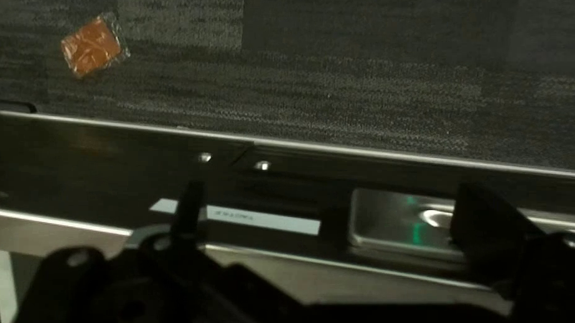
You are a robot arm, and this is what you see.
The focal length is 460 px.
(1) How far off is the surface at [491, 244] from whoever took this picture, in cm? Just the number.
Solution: 14.6
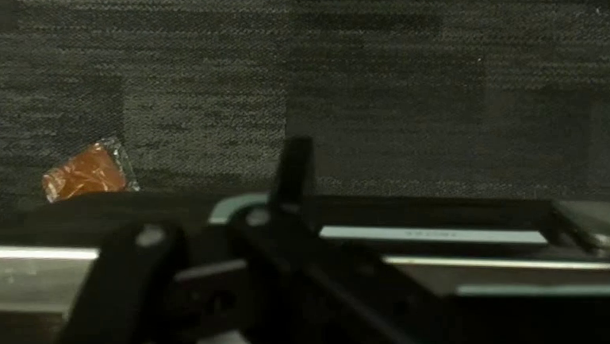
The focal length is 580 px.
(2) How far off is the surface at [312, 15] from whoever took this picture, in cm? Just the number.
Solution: 105.1
